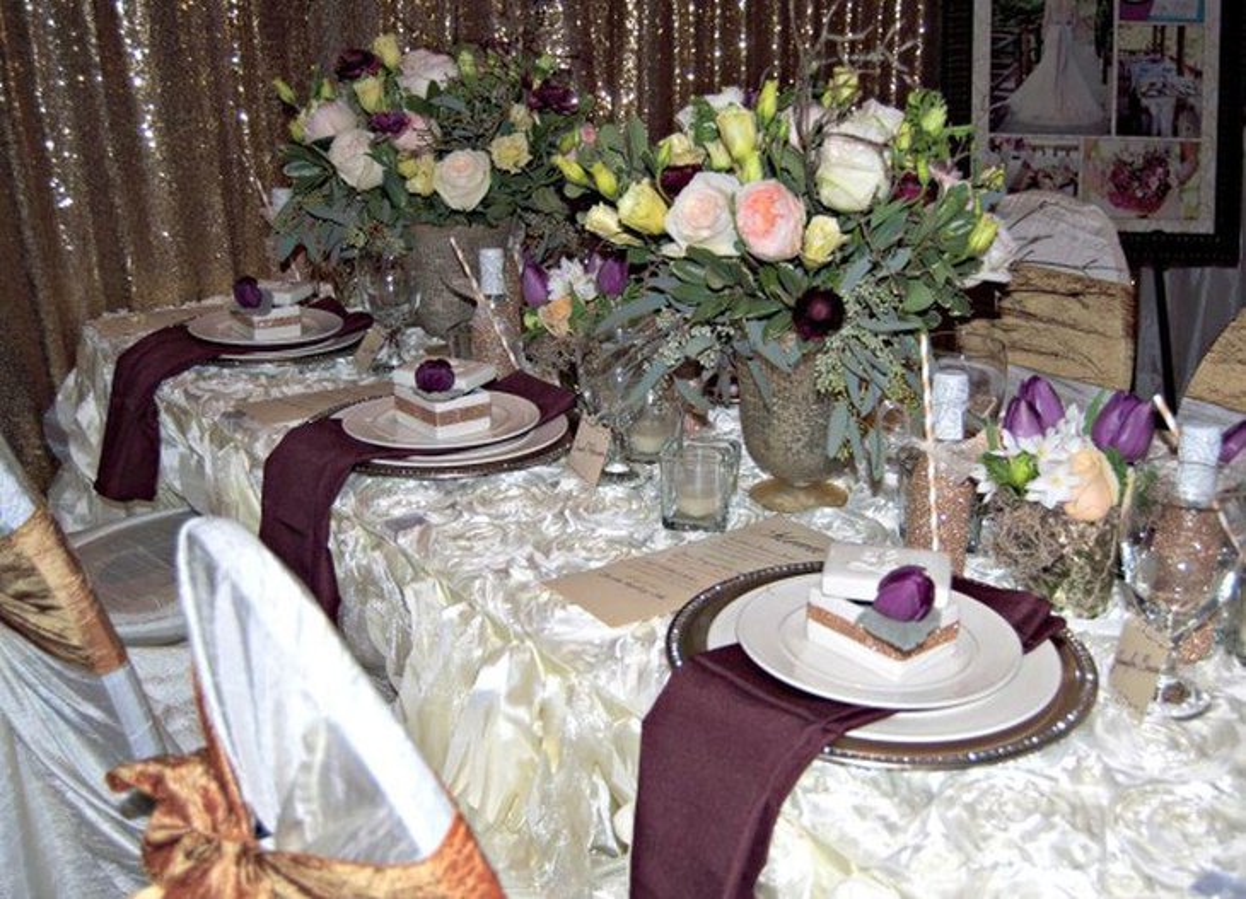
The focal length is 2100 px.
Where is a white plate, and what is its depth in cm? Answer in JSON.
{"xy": [951, 717], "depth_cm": 159.5}
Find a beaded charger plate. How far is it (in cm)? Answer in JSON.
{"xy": [925, 729], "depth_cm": 158.1}
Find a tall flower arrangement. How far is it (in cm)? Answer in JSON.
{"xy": [796, 234], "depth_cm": 190.3}
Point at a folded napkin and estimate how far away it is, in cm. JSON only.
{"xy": [325, 475], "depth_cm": 217.7}
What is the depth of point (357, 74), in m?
2.75
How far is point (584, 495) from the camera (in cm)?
215.1
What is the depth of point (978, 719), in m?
1.59
